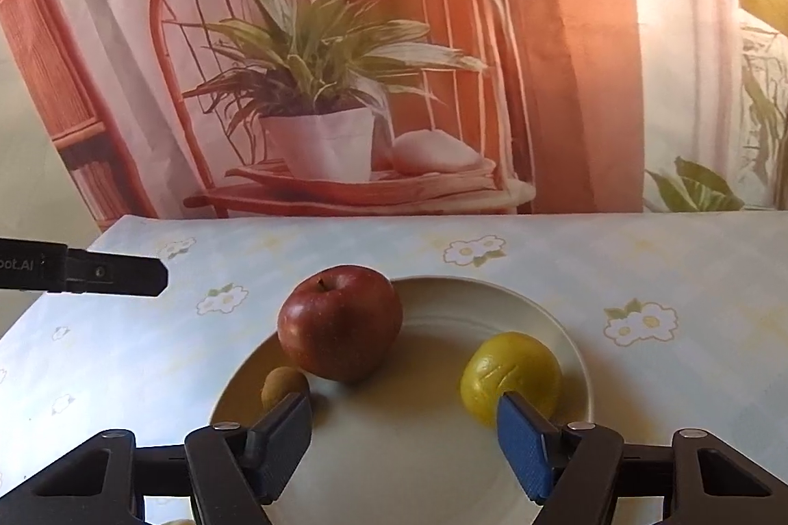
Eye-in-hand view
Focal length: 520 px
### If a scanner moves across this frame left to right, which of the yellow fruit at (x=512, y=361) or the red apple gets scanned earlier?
the red apple

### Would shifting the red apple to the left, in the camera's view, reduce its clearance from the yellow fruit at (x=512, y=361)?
no

